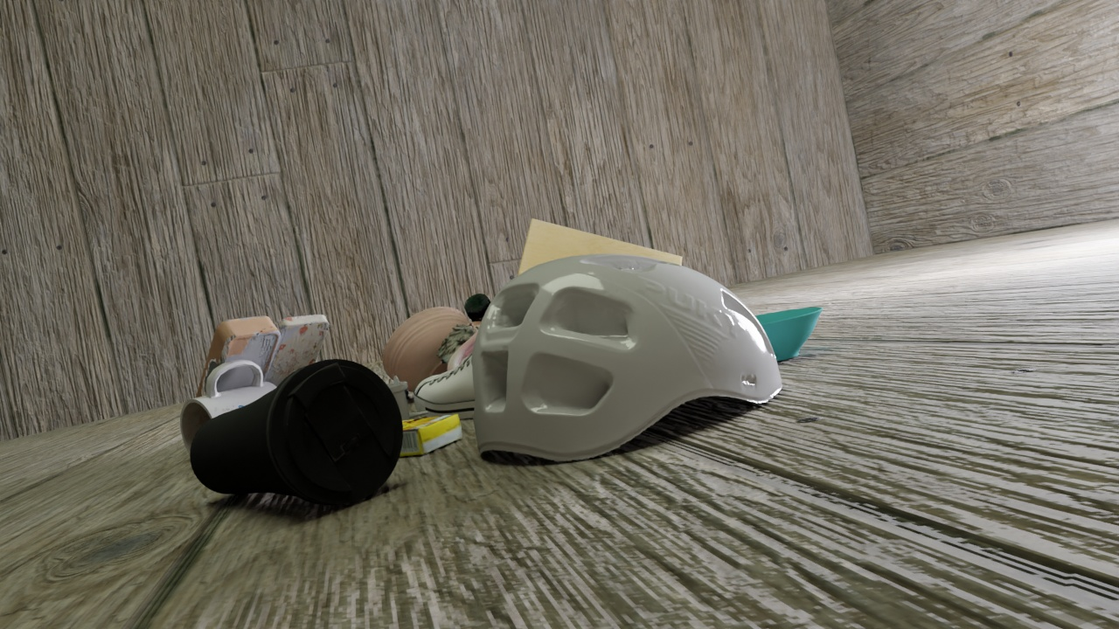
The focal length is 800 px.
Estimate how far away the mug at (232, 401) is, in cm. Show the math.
Edges: (180, 424), (261, 368)
Actual size parallel to the image plane ≈ 12.0 cm
Apparent size = sqrt((261 - 180)^2 + (424 - 368)^2) = 98 px
Depth = focal length * actual size / apparent size = 800 * 12.0 / 98 = 98.0 cm
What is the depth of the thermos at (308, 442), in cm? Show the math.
Edges: (190, 442), (402, 442)
Actual size parallel to the image plane ≈ 17.2 cm
Apparent size = 402 - 190 = 212 px
Depth = focal length * actual size / apparent size = 800 * 17.2 / 212 = 64.9 cm
